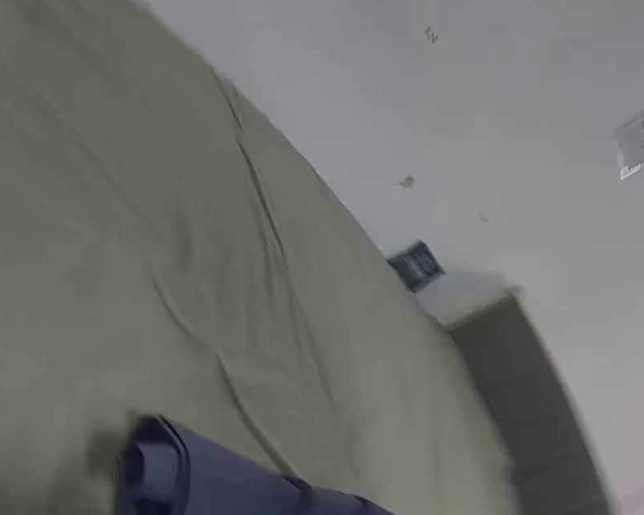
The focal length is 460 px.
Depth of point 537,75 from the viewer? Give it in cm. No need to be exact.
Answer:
123 cm or so.
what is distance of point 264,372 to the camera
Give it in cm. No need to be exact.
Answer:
30 cm from the camera.
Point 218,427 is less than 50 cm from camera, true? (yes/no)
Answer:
yes
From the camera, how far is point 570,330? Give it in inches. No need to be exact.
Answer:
The depth is 79 in.
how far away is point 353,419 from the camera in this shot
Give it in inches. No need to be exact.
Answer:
16 in.
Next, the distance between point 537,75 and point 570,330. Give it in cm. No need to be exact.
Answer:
That's roughly 126 cm.
